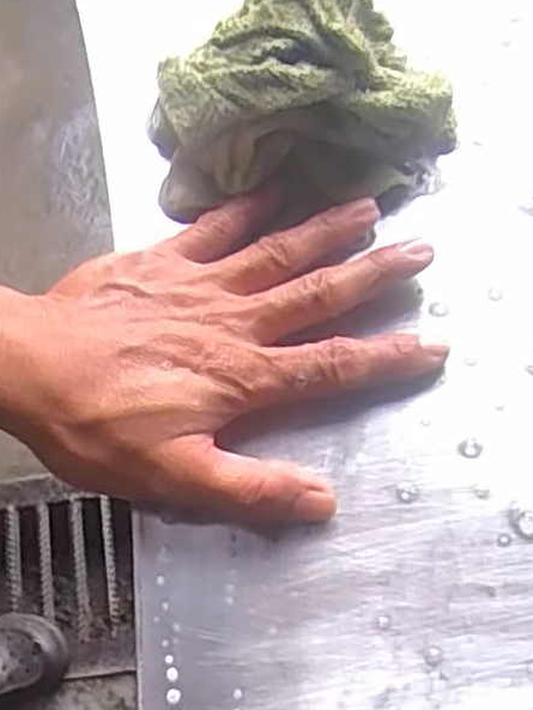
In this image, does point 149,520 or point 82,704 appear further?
point 82,704

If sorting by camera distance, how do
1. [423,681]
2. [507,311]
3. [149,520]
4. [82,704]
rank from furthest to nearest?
[82,704]
[507,311]
[149,520]
[423,681]

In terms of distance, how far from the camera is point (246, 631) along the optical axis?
0.982 feet

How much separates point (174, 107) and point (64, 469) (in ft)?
0.550

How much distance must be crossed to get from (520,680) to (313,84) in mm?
240

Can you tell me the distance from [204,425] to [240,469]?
2.1cm

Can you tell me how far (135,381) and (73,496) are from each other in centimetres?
99.0

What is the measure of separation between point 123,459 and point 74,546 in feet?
3.346

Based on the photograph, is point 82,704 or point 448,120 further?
point 82,704

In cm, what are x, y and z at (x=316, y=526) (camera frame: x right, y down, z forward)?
(1.9, 6.5, 31.2)

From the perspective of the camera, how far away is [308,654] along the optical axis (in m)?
0.295

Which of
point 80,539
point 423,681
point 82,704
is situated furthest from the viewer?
point 80,539

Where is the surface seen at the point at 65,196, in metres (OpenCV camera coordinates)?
(-0.371, -0.291, 1.505)

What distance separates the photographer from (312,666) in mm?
293

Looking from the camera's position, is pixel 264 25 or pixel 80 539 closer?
pixel 264 25

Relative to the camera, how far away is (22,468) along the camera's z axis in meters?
1.262

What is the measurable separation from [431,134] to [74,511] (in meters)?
1.000

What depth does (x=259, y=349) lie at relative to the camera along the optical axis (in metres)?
0.324

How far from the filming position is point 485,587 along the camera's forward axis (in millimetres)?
303

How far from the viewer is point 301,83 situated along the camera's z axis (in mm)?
338

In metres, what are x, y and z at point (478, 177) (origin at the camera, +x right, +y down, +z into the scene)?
(0.098, -0.082, 0.389)

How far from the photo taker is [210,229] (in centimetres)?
35.6

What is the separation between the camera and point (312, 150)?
14.41 inches
